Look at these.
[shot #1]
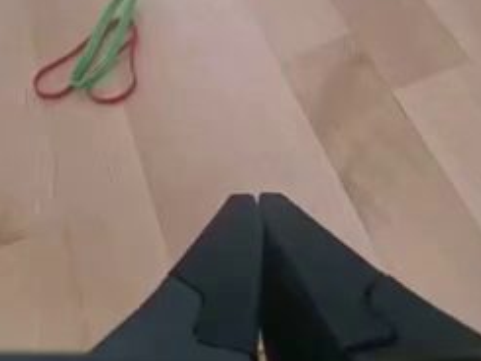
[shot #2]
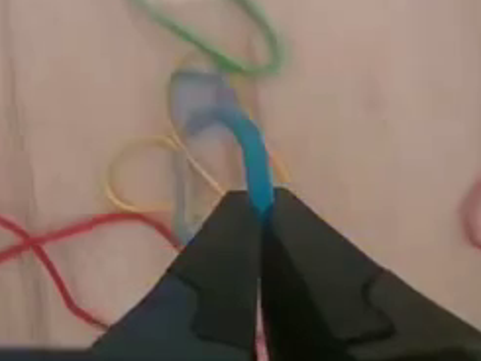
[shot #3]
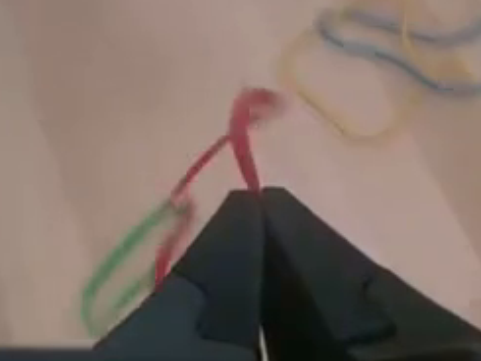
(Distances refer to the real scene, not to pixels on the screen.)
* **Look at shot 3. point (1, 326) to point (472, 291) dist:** 9.2 inches
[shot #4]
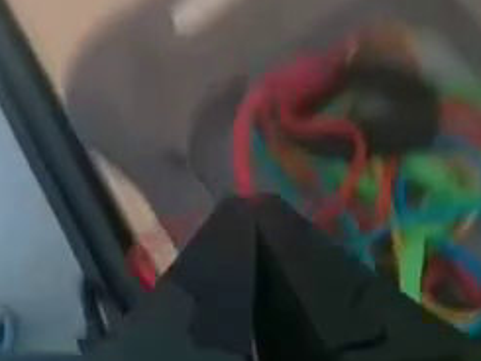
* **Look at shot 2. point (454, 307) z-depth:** 10.5 inches
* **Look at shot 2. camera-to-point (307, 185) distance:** 10.1 inches
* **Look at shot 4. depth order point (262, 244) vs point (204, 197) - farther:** point (204, 197)
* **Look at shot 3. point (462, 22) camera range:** 15.2 inches
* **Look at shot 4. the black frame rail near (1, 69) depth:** 11.1 inches
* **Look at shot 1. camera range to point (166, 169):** 13.4 inches
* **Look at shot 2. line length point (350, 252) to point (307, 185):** 6.8 inches
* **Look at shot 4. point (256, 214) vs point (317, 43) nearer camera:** point (256, 214)
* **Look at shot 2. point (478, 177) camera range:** 10.3 inches
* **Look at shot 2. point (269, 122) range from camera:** 10.0 inches
